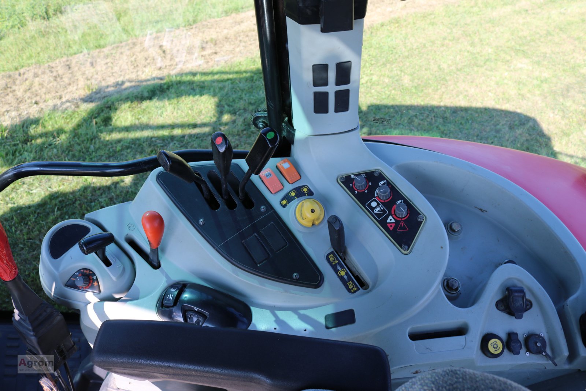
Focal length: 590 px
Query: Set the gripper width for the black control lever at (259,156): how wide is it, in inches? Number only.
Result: 1.2
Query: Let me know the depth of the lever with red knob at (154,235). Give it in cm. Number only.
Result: 85.3
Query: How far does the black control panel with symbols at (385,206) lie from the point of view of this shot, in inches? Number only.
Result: 35.9
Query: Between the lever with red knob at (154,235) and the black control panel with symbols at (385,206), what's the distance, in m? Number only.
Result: 0.354
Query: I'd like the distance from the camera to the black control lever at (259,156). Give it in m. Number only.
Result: 0.864
